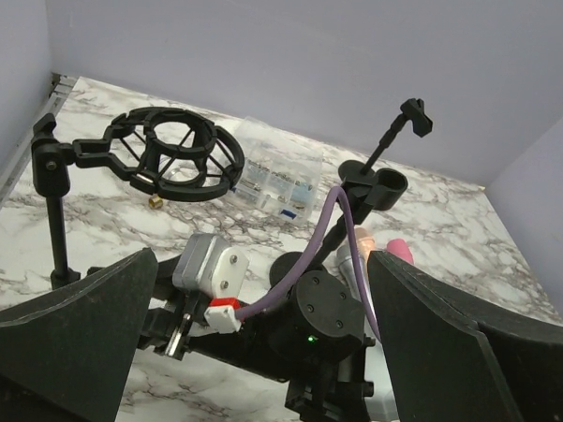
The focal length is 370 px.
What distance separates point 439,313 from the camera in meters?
0.09

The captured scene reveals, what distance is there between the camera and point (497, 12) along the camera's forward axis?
74.5 centimetres

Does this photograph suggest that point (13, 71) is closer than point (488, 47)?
Yes

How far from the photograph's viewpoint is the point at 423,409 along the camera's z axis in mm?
94

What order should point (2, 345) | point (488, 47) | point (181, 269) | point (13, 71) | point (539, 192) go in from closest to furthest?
point (2, 345) < point (181, 269) < point (13, 71) < point (488, 47) < point (539, 192)

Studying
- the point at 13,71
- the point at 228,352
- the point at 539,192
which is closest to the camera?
the point at 228,352

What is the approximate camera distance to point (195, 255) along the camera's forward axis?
247 mm

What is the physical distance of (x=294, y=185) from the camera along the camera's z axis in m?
0.76

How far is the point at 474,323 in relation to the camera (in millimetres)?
75

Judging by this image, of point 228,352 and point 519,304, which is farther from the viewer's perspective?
point 519,304

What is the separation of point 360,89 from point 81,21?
59.3 cm

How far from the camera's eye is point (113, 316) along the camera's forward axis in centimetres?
11.0

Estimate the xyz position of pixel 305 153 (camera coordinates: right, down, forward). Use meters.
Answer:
(0.058, -0.136, 0.875)

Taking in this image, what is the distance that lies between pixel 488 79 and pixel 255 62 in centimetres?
54.5

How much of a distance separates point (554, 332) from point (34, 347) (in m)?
0.10

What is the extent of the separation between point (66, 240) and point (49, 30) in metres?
0.46

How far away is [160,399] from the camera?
1.404 feet

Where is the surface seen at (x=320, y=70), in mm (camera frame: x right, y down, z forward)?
(87, -309, 809)

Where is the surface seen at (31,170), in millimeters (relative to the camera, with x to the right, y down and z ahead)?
(-393, -63, 568)

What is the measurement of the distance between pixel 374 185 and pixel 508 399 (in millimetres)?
411

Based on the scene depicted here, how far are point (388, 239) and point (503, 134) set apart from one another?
495 mm

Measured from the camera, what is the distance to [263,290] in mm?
582

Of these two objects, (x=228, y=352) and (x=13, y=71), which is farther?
(x=13, y=71)
